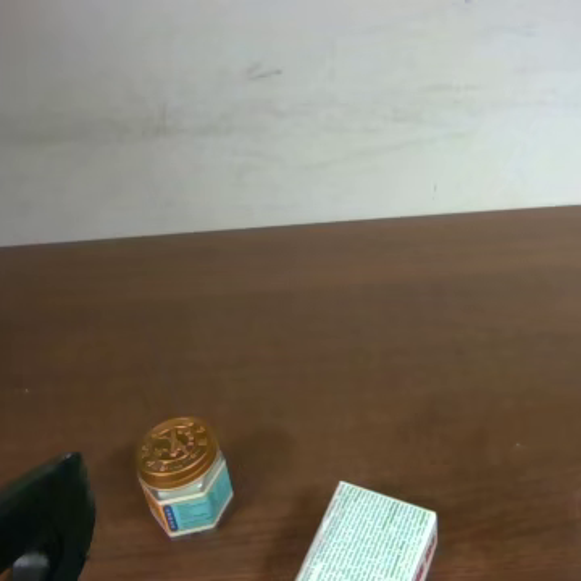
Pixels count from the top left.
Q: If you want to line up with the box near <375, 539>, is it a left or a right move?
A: That's right.
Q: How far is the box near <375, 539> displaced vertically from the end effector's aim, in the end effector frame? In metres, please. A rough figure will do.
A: Moving 0.13 meters down aligns it.
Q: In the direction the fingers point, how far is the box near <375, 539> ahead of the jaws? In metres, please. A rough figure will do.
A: About 0.09 meters along the axis.
